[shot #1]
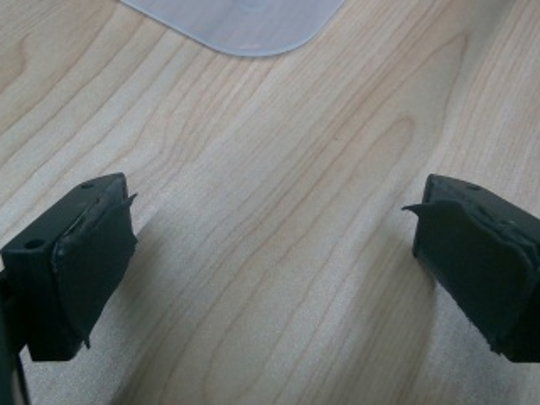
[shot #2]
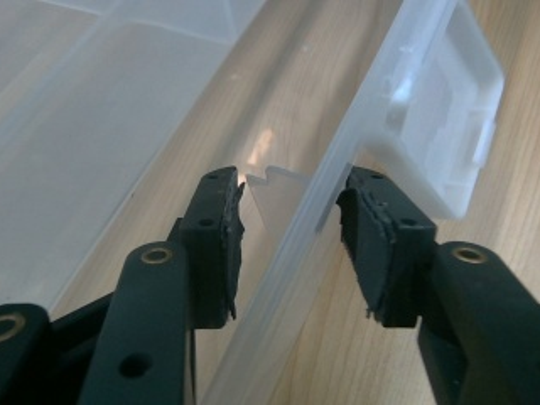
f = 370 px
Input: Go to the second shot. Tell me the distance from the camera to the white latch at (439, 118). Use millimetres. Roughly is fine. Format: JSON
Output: {"answer_mm": 122}
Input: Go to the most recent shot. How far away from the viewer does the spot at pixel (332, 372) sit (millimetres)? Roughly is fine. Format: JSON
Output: {"answer_mm": 153}
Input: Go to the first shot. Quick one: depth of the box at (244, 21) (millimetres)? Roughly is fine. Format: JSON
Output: {"answer_mm": 138}
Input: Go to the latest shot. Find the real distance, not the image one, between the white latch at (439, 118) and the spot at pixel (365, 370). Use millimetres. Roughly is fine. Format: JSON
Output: {"answer_mm": 103}
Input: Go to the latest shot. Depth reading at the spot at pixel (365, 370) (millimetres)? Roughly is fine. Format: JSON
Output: {"answer_mm": 151}
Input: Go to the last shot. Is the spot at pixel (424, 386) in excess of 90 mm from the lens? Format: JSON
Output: {"answer": true}
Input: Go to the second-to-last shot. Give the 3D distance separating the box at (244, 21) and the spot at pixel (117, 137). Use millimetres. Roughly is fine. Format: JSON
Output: {"answer_mm": 66}
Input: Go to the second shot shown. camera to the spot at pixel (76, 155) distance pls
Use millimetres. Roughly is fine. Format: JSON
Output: {"answer_mm": 224}
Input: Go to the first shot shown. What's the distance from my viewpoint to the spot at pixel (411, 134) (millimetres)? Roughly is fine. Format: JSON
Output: {"answer_mm": 122}
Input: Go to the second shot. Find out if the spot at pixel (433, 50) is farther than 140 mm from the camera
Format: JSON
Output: {"answer": false}
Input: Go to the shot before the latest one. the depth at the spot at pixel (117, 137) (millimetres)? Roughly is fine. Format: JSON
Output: {"answer_mm": 114}
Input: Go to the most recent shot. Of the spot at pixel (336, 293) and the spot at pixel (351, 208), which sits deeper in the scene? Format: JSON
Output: {"answer": "spot at pixel (336, 293)"}
